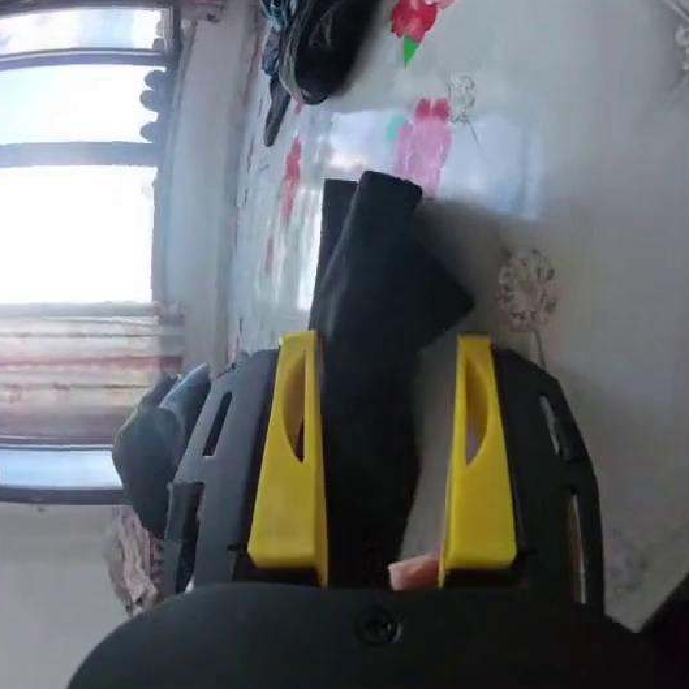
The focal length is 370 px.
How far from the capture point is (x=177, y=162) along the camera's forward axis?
1931 mm

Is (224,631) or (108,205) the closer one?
(224,631)

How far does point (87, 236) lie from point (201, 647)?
8.646 ft

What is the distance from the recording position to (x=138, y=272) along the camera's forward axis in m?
2.131

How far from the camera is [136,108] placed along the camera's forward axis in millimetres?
1940

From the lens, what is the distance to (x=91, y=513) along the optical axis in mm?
2045

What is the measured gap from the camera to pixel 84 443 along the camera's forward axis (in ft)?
6.836

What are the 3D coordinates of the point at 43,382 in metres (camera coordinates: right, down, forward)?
(-1.934, 0.241, 1.899)

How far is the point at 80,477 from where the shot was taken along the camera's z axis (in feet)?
6.490

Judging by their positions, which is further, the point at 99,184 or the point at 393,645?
the point at 99,184

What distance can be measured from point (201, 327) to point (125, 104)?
1.625 metres

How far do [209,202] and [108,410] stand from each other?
1.475m

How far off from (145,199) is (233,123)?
750mm

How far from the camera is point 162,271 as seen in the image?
2.056 metres

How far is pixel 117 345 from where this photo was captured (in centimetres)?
206.8

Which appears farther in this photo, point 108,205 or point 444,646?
point 108,205

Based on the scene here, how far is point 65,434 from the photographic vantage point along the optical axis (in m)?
2.010

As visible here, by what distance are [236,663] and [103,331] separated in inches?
97.82

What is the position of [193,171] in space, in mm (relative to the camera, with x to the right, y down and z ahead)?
(-919, -1033, 1968)

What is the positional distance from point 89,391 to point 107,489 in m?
0.638

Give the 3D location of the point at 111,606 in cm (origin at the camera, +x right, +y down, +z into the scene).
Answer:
(-150.9, 165.3, 171.6)

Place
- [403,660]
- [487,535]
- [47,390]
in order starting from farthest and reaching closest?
1. [47,390]
2. [487,535]
3. [403,660]

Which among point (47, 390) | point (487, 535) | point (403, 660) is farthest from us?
point (47, 390)
